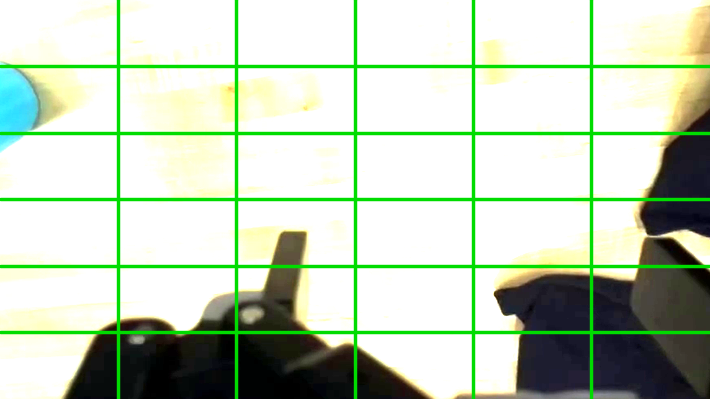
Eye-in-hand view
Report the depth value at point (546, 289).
39.7 cm
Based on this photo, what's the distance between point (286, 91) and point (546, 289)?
21.4 cm
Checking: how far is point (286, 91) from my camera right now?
37.8 cm
